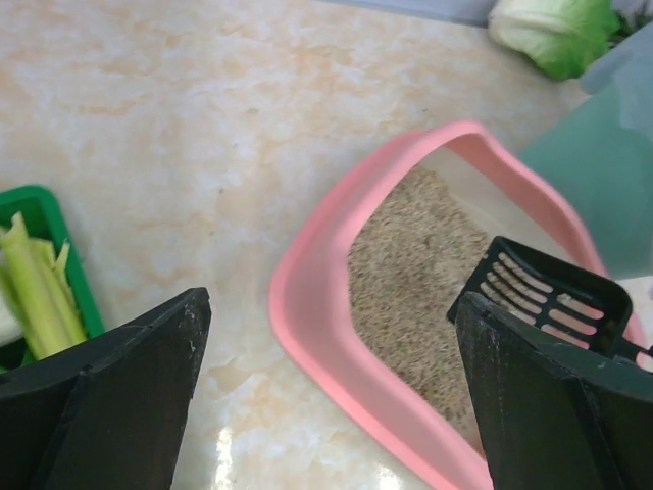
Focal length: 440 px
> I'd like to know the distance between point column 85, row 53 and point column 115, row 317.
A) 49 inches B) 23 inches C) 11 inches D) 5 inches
C) 11 inches
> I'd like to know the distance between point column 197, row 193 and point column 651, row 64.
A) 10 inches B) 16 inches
B) 16 inches
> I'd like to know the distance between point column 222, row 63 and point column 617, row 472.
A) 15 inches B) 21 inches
B) 21 inches
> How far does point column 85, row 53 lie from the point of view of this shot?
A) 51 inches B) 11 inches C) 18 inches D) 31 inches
C) 18 inches
